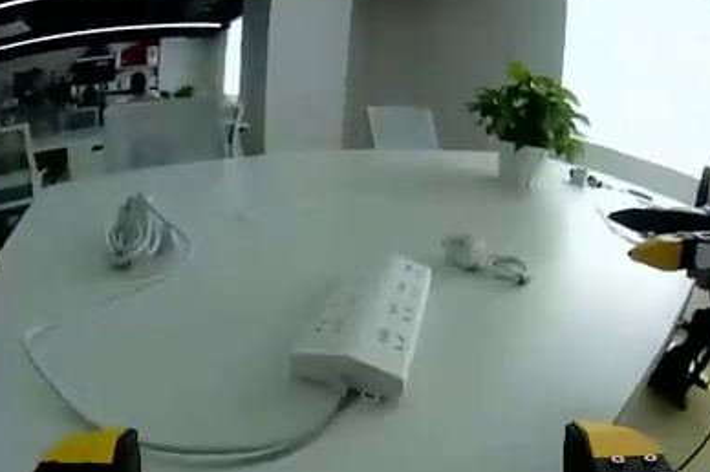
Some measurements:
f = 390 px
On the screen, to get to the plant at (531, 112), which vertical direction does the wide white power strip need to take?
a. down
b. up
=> b.
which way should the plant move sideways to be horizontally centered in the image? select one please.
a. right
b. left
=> b.
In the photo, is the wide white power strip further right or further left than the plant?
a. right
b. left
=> b.
